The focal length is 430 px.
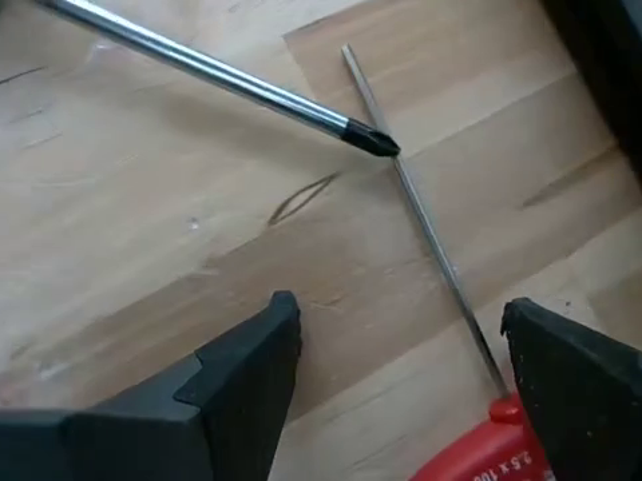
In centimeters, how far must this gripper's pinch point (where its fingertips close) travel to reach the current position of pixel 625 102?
8.4

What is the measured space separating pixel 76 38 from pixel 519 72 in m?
0.105

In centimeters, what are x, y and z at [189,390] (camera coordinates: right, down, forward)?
(-1.9, 2.1, 6.3)

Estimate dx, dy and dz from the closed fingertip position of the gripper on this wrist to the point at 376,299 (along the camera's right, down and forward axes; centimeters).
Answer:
(-0.7, -0.5, -0.7)

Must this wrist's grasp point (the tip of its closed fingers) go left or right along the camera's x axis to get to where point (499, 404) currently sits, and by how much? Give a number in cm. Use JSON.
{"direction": "right", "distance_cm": 2.3}

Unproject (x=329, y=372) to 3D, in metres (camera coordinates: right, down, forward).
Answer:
(0.002, 0.030, 0.099)

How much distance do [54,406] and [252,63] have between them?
0.086 meters

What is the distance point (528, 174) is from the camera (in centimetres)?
10.6

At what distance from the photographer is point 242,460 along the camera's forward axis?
2.86 inches

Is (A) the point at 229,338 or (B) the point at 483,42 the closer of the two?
(A) the point at 229,338

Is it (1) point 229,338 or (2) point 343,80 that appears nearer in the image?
(1) point 229,338

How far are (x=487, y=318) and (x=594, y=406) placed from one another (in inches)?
1.48

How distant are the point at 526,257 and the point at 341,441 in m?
0.063

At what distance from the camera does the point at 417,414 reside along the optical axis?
99 mm

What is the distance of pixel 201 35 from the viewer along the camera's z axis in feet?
0.335

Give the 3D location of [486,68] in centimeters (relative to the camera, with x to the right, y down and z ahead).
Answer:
(4.2, -4.4, 10.7)

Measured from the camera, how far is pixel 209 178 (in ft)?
0.327

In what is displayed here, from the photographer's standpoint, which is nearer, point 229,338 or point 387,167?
point 229,338

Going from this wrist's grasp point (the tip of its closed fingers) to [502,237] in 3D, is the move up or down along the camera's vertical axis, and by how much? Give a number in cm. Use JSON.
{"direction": "up", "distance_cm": 2.0}

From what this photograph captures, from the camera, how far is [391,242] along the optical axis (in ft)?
0.334

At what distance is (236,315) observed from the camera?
98 millimetres

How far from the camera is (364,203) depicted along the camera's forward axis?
0.335 feet

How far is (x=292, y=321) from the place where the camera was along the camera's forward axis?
0.097 m

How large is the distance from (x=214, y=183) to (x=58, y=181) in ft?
0.106
